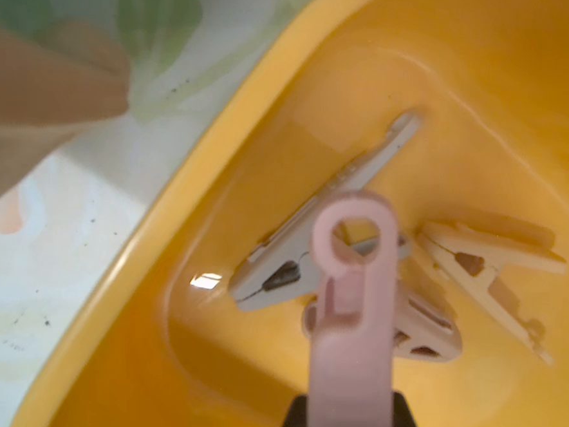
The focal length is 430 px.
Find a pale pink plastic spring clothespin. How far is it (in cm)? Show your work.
Position in the image: (345, 355)
Endpoints: (310, 362), (391, 364)
Span in the image = sqrt((391 - 310)^2 + (364 - 362)^2) = 81 px
Real span ≈ 1.4 cm
Distance = focal length * real span / span in the image = 430 * 1.4 / 81 = 7.4 cm
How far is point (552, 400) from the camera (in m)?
0.19
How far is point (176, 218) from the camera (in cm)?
7.4
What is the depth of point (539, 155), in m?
0.16
